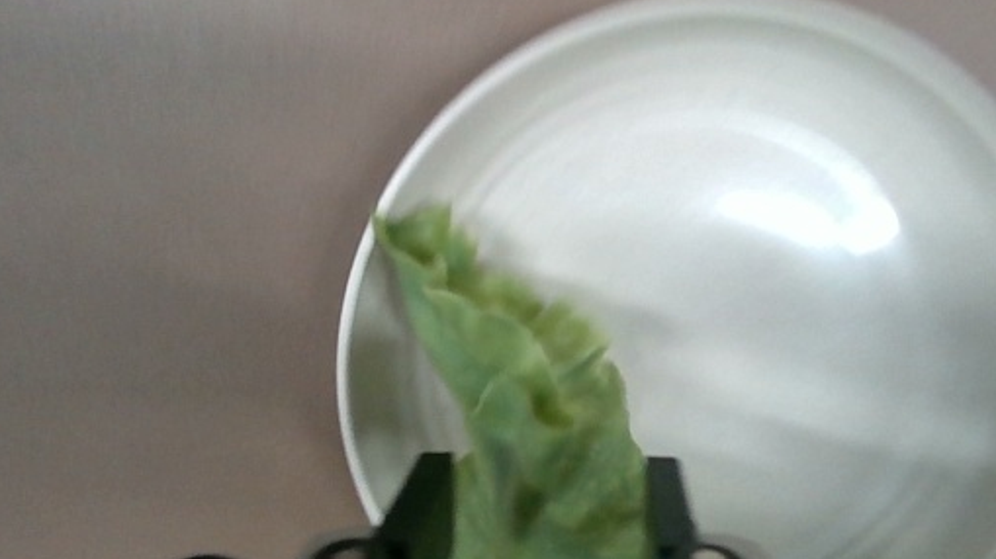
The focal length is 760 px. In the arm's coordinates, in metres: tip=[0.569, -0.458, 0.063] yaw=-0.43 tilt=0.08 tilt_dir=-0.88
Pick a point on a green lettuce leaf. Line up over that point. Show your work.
Green lettuce leaf: pixel (552, 473)
Going straight down, the gripper lands at: (547, 511)
Offset right in the picture ≈ 0.002 m
Offset up in the picture ≈ 0.008 m
Picture right, in the arm's axes = (cos(yaw), sin(yaw)) = (cos(-0.43), sin(-0.43)) = (0.909, -0.417)
Picture up, in the arm's axes = (-sin(yaw), cos(yaw)) = (0.417, 0.909)
Move = offset right * picture right + offset up * picture up = 0.002 * (0.909, -0.417) + 0.008 * (0.417, 0.909) = (0.005, 0.006) m
New position = tip + move = (0.569, -0.458) + (0.005, 0.006) = (0.574, -0.452) m
Distance to move = sqrt(0.005^2 + 0.006^2) = 0.008 m
Lined up before the move (within 0.02 m)? 0.008 < 0.02, so yes
